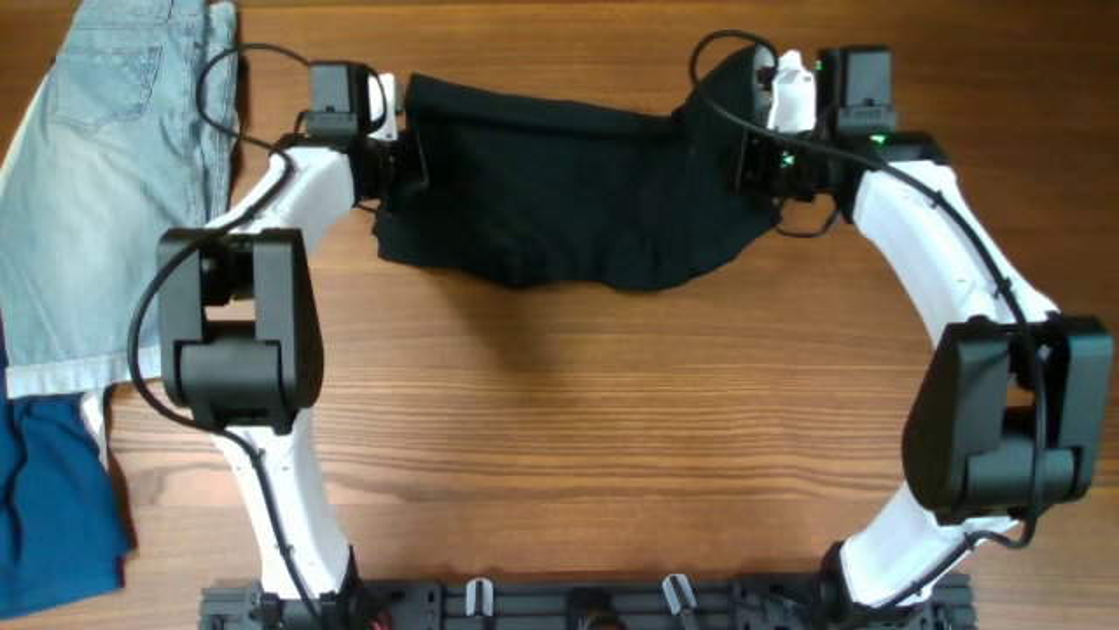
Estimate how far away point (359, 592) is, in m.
0.707
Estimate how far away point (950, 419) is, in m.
0.463
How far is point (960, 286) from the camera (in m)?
0.496
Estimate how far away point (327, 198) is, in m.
0.668
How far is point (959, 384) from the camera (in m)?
0.454
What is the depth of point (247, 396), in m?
0.542
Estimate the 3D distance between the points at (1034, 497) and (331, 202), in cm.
55.6
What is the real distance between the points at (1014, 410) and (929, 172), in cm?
19.0
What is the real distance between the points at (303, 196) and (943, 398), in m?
0.470
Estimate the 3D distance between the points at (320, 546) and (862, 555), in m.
0.446
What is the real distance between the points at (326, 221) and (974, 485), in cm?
51.4
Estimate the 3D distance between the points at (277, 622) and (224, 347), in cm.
28.4
